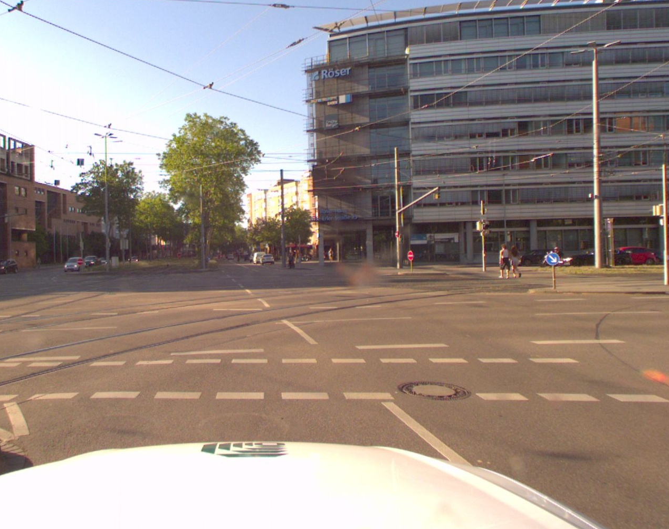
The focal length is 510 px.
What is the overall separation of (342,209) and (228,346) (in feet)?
158

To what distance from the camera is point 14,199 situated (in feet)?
230

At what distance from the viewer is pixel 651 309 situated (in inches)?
574

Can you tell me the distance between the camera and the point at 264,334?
984 cm

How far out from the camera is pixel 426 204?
5371 cm

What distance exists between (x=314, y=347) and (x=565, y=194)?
5112cm

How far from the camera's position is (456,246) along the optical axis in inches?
2196

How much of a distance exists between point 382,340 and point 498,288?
13803mm

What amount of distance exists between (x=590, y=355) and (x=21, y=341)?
9618mm

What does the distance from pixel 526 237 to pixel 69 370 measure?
194 ft

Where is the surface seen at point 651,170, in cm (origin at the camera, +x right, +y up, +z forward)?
(2901, 889, 5492)

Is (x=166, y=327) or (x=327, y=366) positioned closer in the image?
(x=327, y=366)

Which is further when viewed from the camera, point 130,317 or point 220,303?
point 220,303

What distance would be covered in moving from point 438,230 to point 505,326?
4511 centimetres

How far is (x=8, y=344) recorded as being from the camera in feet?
27.9

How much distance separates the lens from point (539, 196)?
2127 inches

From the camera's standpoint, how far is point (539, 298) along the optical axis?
17.2 metres

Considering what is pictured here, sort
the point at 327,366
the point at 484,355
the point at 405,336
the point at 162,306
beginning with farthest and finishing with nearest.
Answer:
the point at 162,306 > the point at 405,336 > the point at 484,355 > the point at 327,366

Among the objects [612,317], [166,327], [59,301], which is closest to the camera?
[166,327]

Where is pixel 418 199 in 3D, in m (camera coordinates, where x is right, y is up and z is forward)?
(7.83, 6.52, 53.78)

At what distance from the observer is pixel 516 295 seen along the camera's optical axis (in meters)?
18.0

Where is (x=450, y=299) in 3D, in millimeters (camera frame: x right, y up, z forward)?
(3520, -1072, 17535)

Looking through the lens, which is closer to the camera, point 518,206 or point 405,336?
point 405,336
